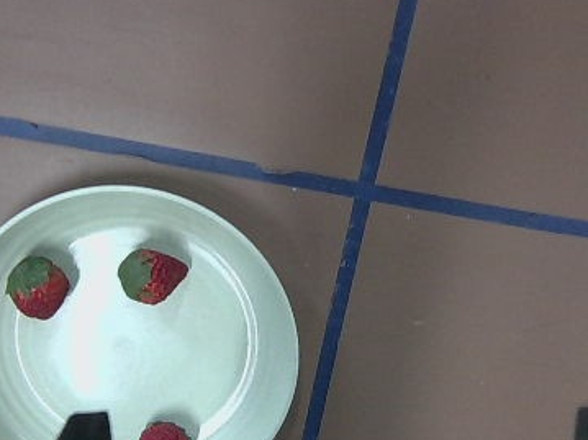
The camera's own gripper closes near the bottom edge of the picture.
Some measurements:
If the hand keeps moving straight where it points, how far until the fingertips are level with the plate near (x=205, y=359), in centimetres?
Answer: 28.2 cm in the pointing direction.
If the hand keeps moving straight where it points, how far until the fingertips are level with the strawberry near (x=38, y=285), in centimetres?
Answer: 24.8 cm in the pointing direction.
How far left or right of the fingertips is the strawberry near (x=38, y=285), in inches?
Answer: Just about 5.9 in left.
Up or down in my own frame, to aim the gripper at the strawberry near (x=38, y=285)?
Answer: The gripper should go down.
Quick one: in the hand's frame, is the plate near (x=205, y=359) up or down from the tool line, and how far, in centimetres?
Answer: It's 9.3 cm down.
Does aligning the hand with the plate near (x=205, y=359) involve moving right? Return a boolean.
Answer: False
